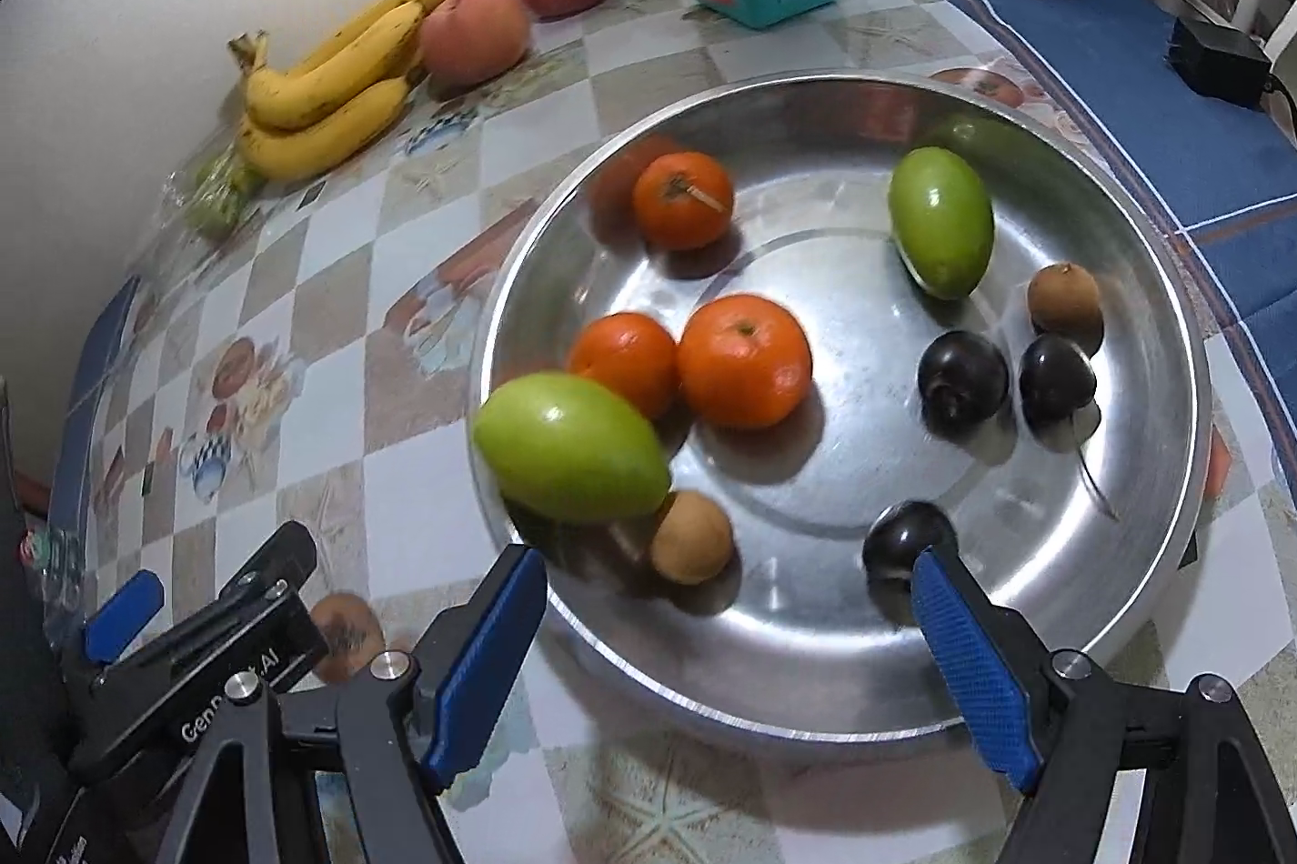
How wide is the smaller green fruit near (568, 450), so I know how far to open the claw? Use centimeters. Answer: Just about 3.8 centimetres.
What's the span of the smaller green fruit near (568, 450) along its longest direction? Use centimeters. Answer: 5.4 centimetres.
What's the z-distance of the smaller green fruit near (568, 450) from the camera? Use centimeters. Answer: Roughly 13.2 centimetres from the viewpoint.
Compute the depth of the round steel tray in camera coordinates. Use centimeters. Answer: Estimated at 14.5 centimetres.
